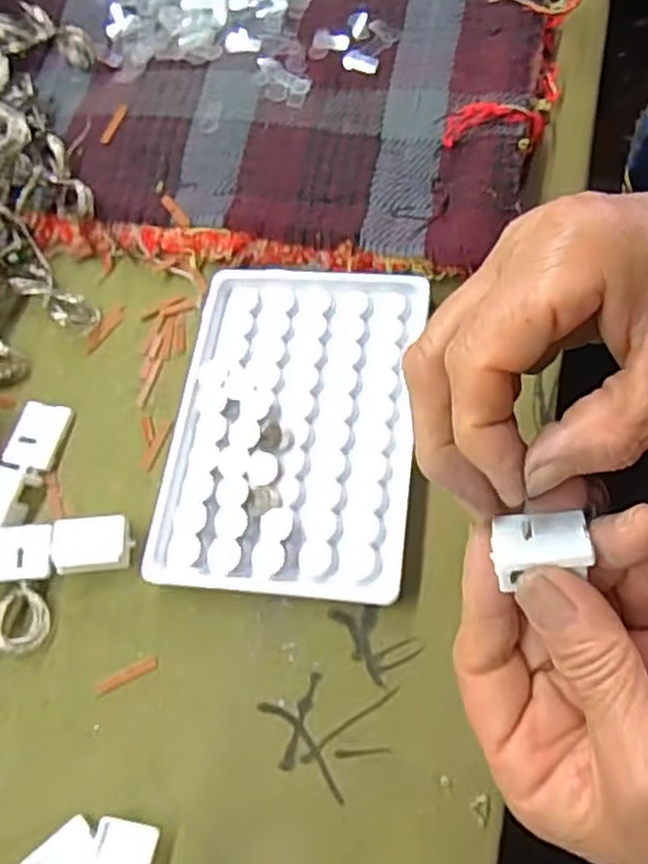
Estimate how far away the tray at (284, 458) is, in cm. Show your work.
Opposite edges: (301, 271), (269, 595)
Actual size ≈ 12.8 cm
Apparent size = √((301 − 269)² + (595 − 271)²) = 326 px
Focal length ≈ 750 px
Depth = focal length × actual size / apparent size = 750 × 12.8 / 326 = 29.4 cm
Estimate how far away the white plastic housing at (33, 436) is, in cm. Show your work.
Opposite edges: (55, 405), (27, 470)
Actual size ≈ 2.9 cm
Apparent size = √((55 − 27)² + (470 − 405)²) = 71 px
Depth = focal length × actual size / apparent size = 750 × 2.9 / 71 = 30.6 cm
